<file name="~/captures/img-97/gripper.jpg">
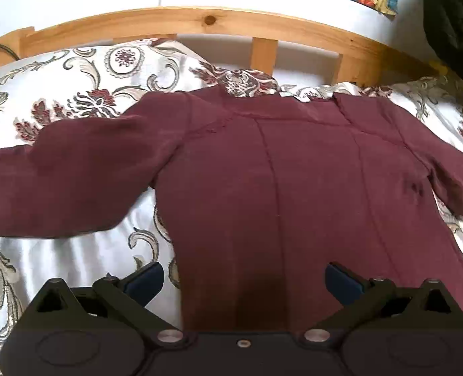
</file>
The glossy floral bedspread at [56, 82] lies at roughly 24.6 centimetres from the camera.
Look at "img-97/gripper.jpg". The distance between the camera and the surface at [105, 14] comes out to 33.3 centimetres.
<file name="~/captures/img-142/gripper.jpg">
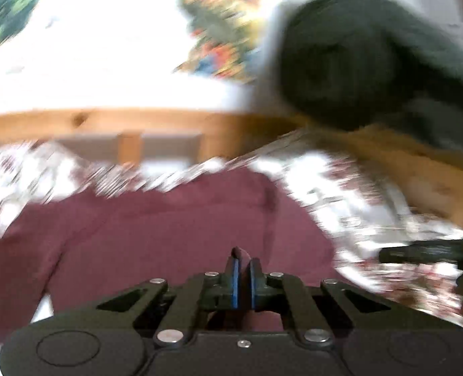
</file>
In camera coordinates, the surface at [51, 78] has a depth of 37.8 centimetres.
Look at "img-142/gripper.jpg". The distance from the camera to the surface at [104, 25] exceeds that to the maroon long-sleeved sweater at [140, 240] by 10.9 centimetres.
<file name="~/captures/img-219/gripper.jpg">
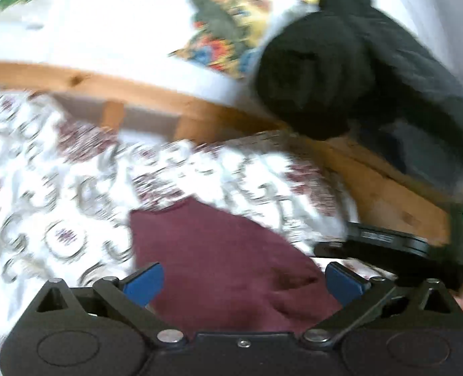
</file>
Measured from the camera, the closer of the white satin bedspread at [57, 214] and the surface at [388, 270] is the surface at [388, 270].
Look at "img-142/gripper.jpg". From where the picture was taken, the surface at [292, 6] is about 63.1 centimetres away.
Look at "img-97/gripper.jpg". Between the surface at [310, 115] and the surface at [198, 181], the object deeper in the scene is the surface at [310, 115].
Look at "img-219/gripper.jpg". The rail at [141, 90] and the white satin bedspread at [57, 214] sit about 34.4 centimetres from each other.
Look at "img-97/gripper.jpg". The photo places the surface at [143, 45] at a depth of 35.8 centimetres.
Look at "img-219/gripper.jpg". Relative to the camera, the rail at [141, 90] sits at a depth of 51.2 centimetres.
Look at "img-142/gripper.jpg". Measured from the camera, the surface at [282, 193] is 42.2 centimetres away.
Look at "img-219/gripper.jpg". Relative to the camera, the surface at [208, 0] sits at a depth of 53.3 centimetres.
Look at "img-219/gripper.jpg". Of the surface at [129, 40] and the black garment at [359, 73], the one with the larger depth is the surface at [129, 40].
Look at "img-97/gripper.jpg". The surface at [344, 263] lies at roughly 20.7 centimetres from the camera.
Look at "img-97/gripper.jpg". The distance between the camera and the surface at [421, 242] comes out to 22.1 centimetres.
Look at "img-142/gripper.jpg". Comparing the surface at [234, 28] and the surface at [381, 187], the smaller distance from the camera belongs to the surface at [381, 187].
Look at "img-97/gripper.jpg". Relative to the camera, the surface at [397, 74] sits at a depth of 45.7 centimetres.
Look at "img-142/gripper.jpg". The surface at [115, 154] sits 45.5 centimetres from the camera.
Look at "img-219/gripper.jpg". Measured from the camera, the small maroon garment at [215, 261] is 32.2 centimetres away.
